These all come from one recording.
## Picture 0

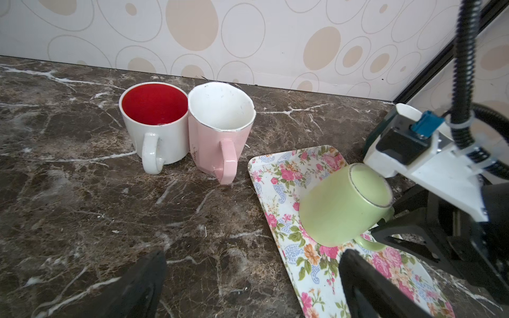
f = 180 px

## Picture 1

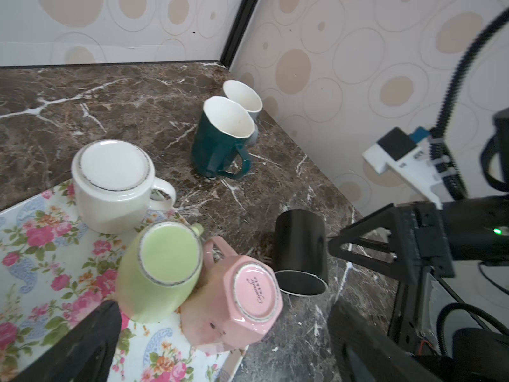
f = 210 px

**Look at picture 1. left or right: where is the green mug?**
left

